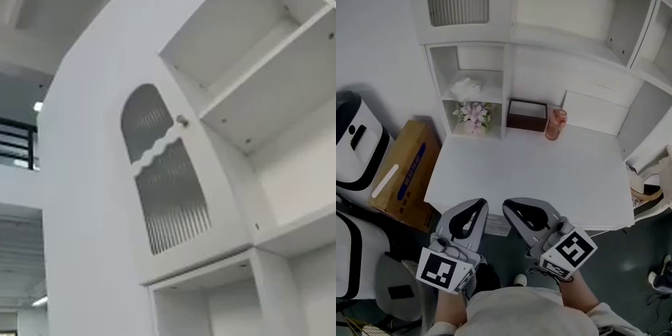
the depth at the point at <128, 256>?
approximately 40.2 in
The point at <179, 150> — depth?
approximately 25.2 in
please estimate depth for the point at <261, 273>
approximately 16.9 in
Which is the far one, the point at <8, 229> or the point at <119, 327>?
the point at <8, 229>
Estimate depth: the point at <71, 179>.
approximately 63.9 in
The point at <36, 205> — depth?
approximately 75.7 in
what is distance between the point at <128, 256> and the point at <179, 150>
approximately 23.5 in
